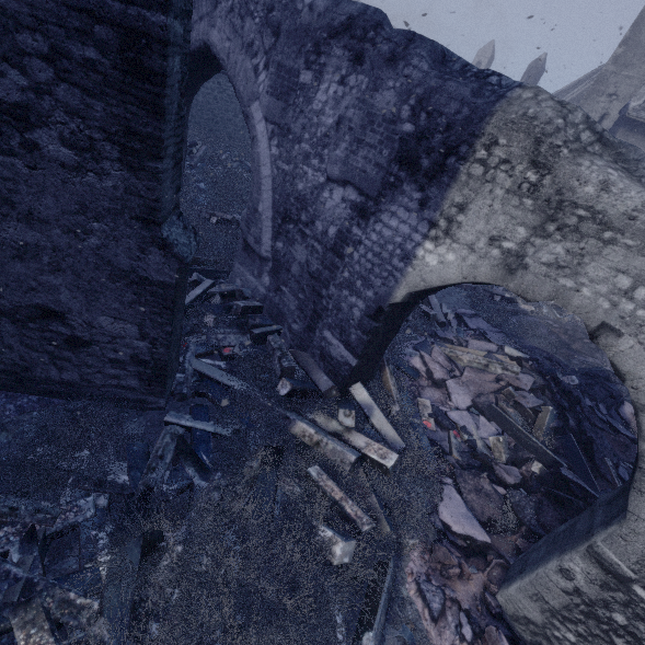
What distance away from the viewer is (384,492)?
418 cm

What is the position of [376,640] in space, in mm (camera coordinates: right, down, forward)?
(470, 2789, 3033)

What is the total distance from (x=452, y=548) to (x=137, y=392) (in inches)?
165

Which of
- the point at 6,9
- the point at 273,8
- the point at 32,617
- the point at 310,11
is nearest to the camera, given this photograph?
the point at 6,9

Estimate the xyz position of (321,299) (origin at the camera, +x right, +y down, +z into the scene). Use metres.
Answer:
(-0.02, -0.33, 5.14)

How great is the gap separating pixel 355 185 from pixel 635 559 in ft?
14.6

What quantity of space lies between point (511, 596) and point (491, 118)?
472 cm

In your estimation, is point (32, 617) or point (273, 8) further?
point (273, 8)

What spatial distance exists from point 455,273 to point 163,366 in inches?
130

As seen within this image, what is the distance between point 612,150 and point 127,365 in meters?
5.00

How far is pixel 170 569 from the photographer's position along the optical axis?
2937mm

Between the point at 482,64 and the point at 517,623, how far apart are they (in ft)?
160

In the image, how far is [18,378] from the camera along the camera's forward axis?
3794 millimetres

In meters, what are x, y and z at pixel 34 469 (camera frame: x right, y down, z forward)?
(-2.67, 1.36, 3.19)

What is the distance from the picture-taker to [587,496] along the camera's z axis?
4.87 meters

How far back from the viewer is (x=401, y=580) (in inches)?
146

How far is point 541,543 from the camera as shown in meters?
3.93

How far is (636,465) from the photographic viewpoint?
285cm

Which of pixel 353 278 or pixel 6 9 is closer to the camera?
pixel 6 9

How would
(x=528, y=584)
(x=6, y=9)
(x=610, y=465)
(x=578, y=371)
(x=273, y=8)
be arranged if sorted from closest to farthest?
(x=6, y=9), (x=528, y=584), (x=273, y=8), (x=610, y=465), (x=578, y=371)

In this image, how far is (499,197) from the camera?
10.6ft

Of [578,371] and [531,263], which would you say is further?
[578,371]

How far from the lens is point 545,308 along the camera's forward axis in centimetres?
1228
